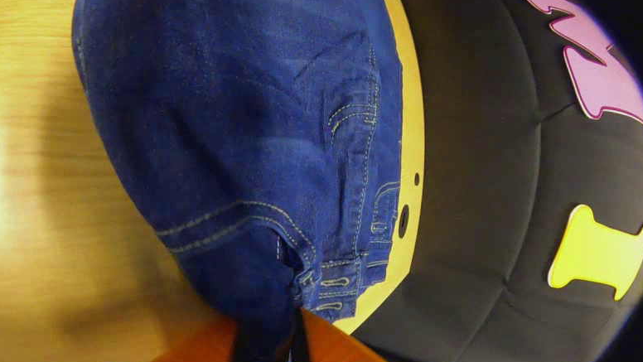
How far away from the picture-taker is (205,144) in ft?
0.297

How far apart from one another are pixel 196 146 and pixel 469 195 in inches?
18.27

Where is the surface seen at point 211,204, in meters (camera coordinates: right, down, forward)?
(-0.041, 0.010, 0.094)

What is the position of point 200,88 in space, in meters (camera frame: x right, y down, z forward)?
(-0.043, -0.041, 0.087)

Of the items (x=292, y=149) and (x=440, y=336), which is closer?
(x=292, y=149)

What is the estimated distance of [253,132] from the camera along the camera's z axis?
105 millimetres

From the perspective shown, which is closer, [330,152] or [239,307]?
[239,307]

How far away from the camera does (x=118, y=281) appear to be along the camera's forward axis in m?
0.070

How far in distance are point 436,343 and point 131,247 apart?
57.8 cm

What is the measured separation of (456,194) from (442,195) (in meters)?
0.030

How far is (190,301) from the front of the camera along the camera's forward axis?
9.8 centimetres

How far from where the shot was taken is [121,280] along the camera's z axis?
0.233 feet

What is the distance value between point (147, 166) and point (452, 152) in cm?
49.0

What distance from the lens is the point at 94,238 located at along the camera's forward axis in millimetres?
64

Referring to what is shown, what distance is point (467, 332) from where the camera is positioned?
0.375m

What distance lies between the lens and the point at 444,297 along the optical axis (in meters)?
0.433

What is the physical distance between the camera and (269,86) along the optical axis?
0.371ft

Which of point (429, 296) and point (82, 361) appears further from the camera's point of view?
point (429, 296)

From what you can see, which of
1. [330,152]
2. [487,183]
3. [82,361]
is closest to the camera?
[82,361]

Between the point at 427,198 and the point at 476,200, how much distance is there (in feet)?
0.343

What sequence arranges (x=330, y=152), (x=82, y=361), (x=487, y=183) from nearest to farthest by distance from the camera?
(x=82, y=361)
(x=330, y=152)
(x=487, y=183)

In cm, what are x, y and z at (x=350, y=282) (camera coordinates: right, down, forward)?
(2.3, 7.9, 17.3)

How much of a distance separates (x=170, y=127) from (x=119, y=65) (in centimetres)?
3.3
